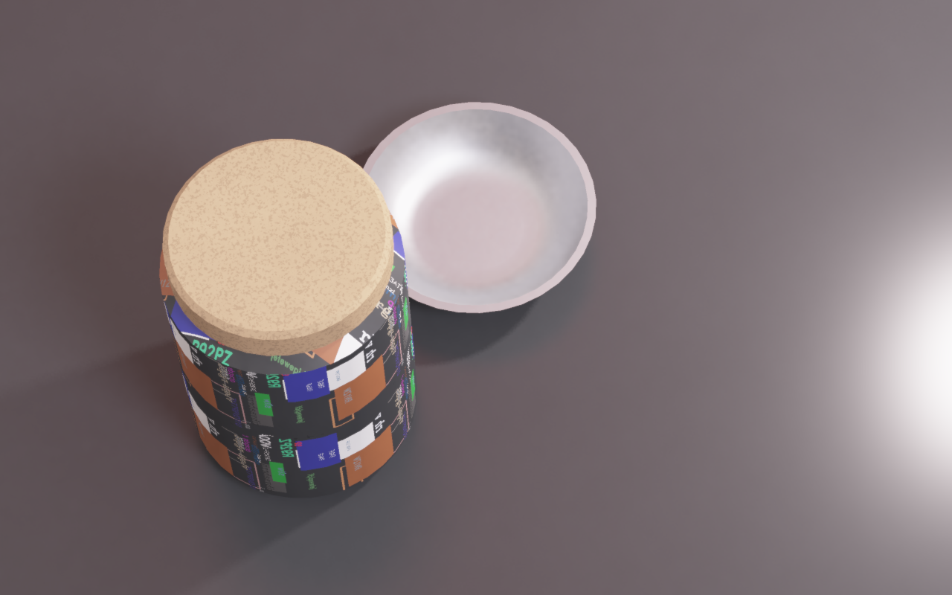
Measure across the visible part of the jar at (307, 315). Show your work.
True size ≈ 7.6 cm
Edge pixels: (173, 338), (408, 298)
Size in the image = √((408 - 173)² + (338 - 298)²) = 238 px
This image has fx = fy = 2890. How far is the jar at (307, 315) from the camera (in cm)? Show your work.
Depth = focal length · true size / size in the image = 2890 · 7.6 / 238 = 92.3 cm
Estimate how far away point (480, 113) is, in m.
1.051
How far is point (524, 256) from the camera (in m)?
1.040
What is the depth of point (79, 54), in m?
1.090
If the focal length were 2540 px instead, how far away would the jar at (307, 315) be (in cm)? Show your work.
Depth = focal length · true size / size in the image = 2540 · 7.6 / 238 = 81.1 cm
